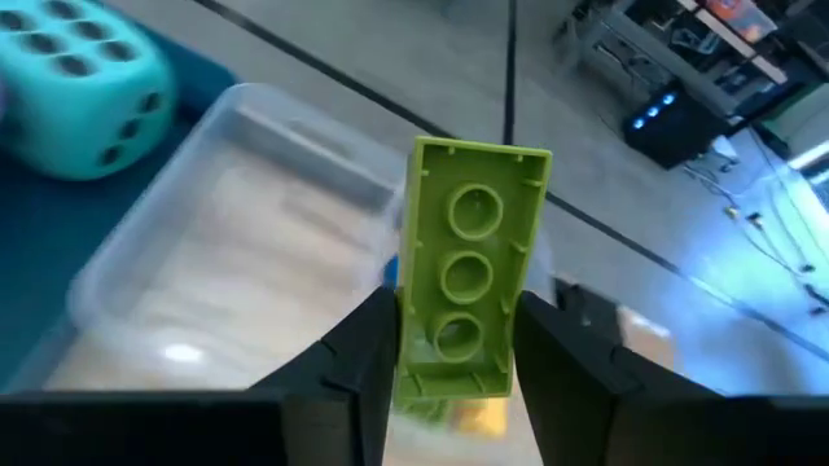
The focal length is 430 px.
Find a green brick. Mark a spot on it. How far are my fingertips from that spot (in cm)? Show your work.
Where the fingertips would meet: pixel (457, 307), depth ≈ 10.9 cm
Green brick: pixel (476, 183), depth ≈ 10.0 cm
Forward = object depth - fingertip depth = 10.0 - 10.9 = -0.9 cm
Right of the fingertips ≈ 0.4 cm
Down from the fingertips ≈ -3.1 cm
Total distance = √(forward² + right² + down²) = √((-0.9)² + 0.4² + (-3.1)²) = 3.3 cm
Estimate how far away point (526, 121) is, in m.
2.553
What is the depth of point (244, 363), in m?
0.277
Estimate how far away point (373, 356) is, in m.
0.071
